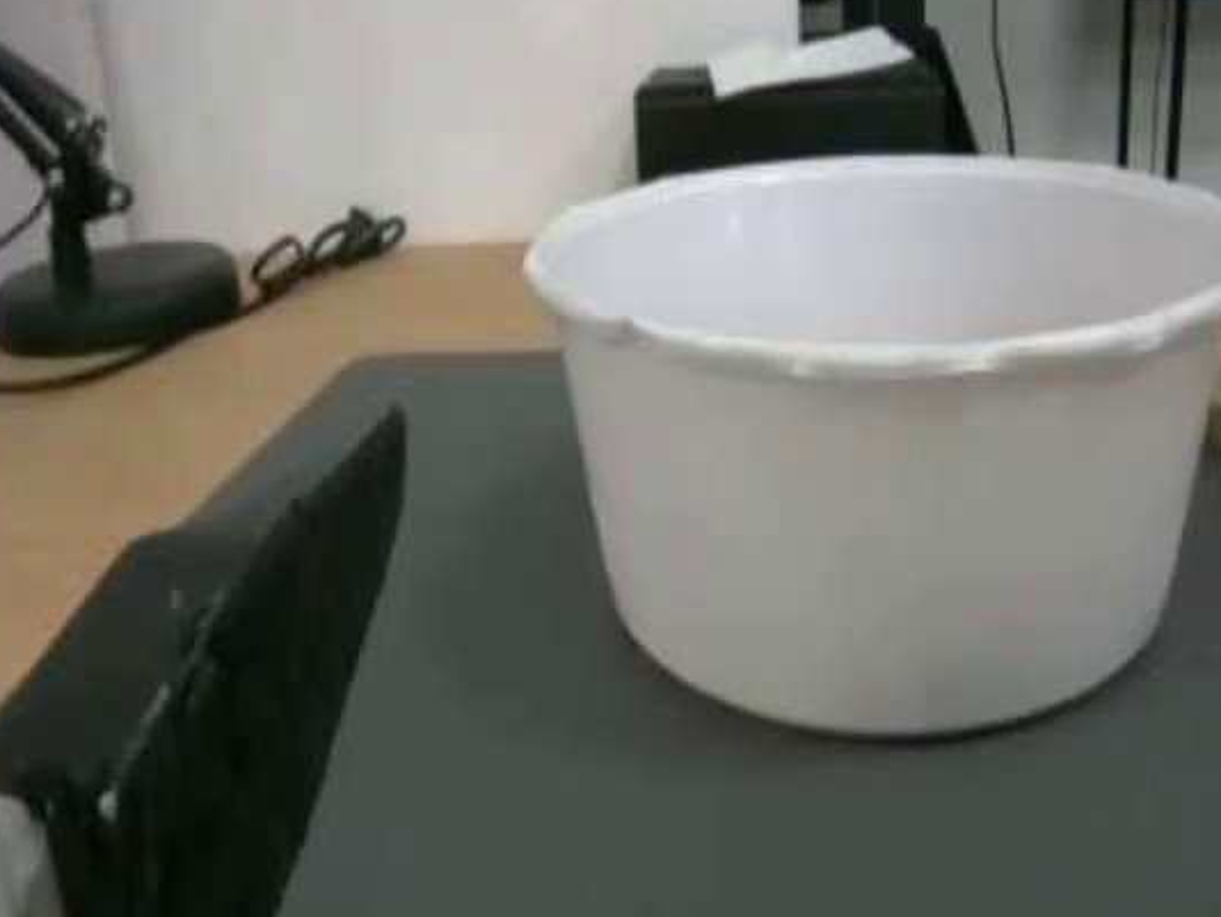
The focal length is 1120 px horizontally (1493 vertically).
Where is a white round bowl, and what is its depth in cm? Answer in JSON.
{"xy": [892, 396], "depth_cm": 26.0}
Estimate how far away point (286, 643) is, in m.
0.106
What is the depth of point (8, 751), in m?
0.083
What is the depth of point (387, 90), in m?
0.827
